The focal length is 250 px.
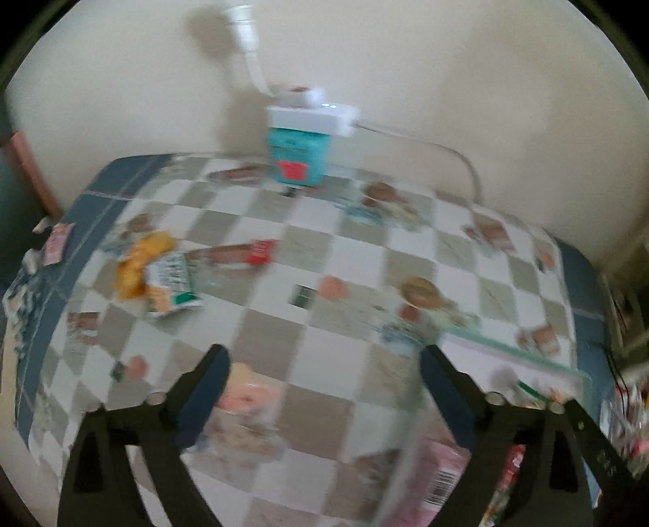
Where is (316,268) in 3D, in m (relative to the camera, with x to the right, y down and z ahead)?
(-0.008, -0.011, 0.284)

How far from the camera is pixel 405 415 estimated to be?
20.3 cm

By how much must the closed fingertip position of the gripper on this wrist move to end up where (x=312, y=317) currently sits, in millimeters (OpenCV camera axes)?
(-11, 5, 123)

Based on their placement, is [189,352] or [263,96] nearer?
[189,352]

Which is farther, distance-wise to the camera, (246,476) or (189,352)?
(189,352)

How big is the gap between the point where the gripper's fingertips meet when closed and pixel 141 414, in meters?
0.096

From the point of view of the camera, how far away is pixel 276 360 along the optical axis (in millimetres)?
229

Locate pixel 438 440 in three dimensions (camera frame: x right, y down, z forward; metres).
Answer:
(0.100, 0.141, 0.166)

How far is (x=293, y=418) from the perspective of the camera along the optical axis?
20.1 centimetres

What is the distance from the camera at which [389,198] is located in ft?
1.153

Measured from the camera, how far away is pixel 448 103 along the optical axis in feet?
0.816

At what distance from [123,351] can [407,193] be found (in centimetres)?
45.3

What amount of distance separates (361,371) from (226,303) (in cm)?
15.8

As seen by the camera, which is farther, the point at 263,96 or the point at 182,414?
the point at 263,96

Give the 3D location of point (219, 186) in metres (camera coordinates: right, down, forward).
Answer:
(-0.169, -0.150, 0.360)

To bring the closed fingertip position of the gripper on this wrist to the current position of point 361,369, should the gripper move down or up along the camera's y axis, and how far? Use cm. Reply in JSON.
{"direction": "down", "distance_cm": 5.3}

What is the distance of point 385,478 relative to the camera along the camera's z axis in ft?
0.556

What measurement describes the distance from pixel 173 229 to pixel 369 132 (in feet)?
1.067

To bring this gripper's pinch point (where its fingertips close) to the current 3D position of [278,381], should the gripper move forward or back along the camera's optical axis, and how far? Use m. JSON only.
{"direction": "forward", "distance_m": 0.088}

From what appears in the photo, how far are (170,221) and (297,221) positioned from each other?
0.198m

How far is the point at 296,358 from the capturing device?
0.231 meters

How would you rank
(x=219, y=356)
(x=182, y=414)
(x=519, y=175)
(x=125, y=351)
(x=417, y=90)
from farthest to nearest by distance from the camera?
(x=519, y=175)
(x=417, y=90)
(x=125, y=351)
(x=219, y=356)
(x=182, y=414)

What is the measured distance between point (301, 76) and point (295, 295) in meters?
0.304

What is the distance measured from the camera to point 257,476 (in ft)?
0.551

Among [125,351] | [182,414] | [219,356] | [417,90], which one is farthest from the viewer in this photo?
[417,90]

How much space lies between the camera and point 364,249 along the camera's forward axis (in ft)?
0.987

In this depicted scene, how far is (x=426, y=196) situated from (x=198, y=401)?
391 millimetres
